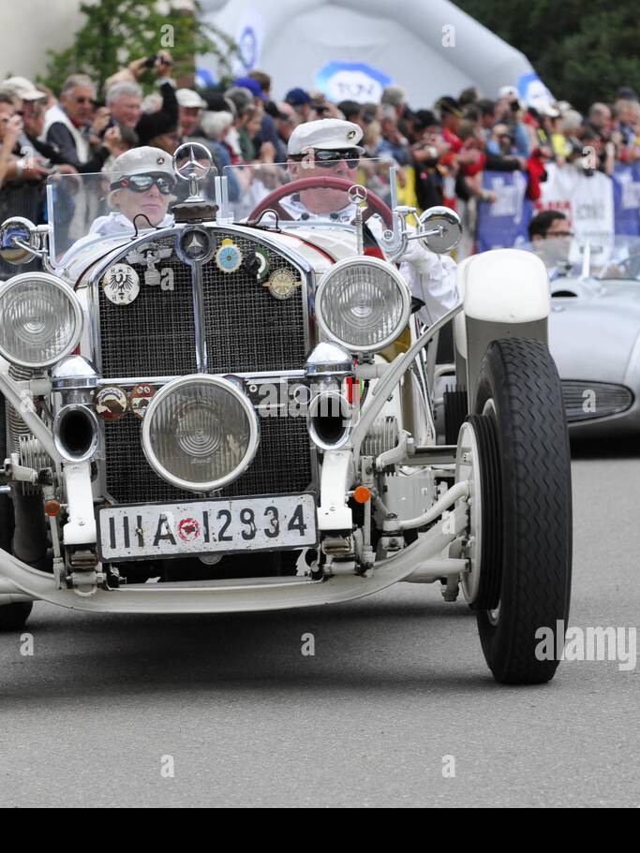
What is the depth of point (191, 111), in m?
14.188
